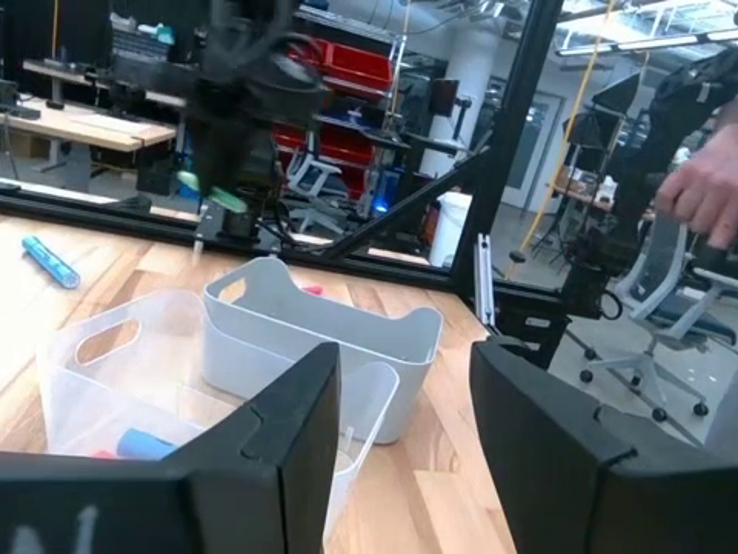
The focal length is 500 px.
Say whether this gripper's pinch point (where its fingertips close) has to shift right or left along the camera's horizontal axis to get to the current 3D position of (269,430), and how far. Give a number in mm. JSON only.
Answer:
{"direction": "left", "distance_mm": 22}

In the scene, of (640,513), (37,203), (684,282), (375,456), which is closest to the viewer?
(640,513)

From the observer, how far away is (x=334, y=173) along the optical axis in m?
3.684

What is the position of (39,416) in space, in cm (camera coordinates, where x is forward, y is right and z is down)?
(33.6, -22.7, 9.6)

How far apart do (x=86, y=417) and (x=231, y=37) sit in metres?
0.294

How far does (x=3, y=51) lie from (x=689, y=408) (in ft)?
17.337

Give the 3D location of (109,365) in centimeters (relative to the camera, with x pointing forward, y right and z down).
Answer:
(40.8, -21.5, 7.3)

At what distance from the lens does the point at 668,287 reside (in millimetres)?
2490

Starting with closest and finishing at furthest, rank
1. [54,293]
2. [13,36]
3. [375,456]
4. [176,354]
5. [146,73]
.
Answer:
[146,73] → [375,456] → [176,354] → [54,293] → [13,36]

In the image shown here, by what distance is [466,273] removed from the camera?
0.815 meters

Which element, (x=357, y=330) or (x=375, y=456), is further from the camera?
(x=357, y=330)

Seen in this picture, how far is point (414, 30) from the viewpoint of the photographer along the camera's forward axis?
165.16 inches

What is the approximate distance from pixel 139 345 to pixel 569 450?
17.68 inches

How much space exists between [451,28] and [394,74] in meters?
0.645

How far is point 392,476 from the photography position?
0.369 m

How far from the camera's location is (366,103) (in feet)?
12.957

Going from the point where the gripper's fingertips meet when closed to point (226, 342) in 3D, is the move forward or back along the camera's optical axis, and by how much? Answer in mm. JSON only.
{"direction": "forward", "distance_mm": 284}

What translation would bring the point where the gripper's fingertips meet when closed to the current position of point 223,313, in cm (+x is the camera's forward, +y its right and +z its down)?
(28.1, -12.3, 0.8)

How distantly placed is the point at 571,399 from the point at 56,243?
0.687 metres

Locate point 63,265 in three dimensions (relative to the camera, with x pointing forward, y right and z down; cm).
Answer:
(53.5, -33.2, -1.2)

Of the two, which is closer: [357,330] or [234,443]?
[234,443]

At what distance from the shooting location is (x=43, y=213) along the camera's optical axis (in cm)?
68.0

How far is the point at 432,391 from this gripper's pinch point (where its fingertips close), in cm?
40.6

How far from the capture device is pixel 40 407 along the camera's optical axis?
1.130 ft

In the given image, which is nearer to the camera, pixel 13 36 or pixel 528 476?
pixel 528 476

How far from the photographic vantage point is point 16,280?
50.2 cm

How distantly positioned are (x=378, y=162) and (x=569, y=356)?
1.918 m
